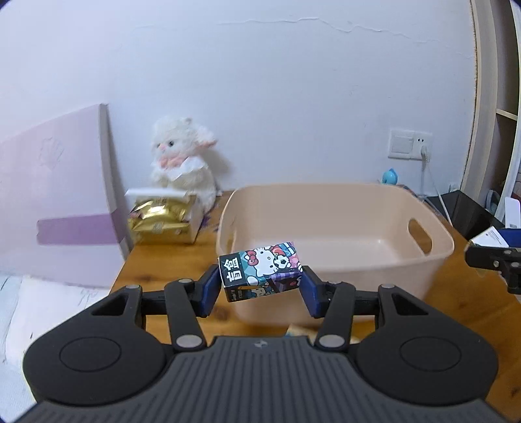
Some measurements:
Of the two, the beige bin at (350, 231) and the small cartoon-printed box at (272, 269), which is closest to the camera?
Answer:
The small cartoon-printed box.
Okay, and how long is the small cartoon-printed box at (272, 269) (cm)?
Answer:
4.7 centimeters.
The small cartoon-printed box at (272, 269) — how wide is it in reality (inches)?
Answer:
1.2 inches.
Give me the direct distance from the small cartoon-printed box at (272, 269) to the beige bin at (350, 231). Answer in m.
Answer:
0.329 meters.
